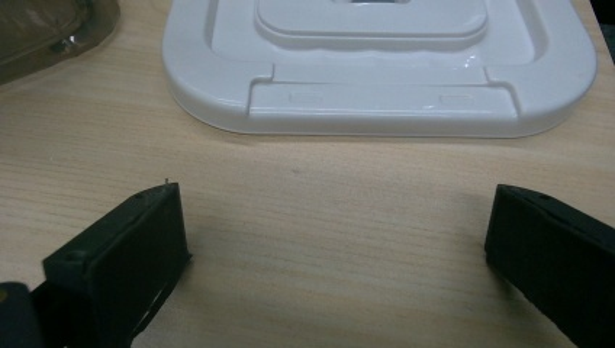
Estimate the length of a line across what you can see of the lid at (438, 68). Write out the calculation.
Actual span ≈ 15.4 cm
Endpoints: (167, 68), (595, 68)
Apparent span = 595 − 167 = 428 px
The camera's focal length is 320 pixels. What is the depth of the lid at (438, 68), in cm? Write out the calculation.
Distance from the camera = focal length × actual span / apparent span = 320 × 15.4 / 428 = 11.5 cm
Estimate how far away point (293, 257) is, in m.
0.095
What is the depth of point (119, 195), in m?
0.104
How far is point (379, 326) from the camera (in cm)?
8.7
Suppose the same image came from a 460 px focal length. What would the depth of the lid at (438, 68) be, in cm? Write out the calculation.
Distance from the camera = focal length × actual span / apparent span = 460 × 15.4 / 428 = 16.6 cm
